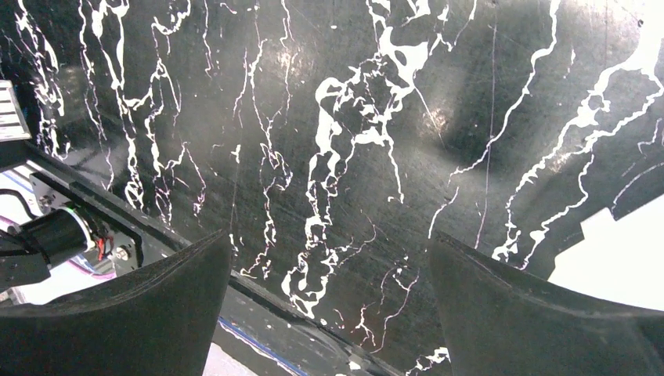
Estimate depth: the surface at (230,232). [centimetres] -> Around 31.6 centimetres.
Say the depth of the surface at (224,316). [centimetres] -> Around 39.1 centimetres.
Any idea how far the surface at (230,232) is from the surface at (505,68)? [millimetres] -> Around 255 millimetres.
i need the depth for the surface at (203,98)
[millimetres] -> Around 260 millimetres.
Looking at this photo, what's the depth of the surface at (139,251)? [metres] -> Around 0.413 metres.
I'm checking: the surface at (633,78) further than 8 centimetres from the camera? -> Yes.
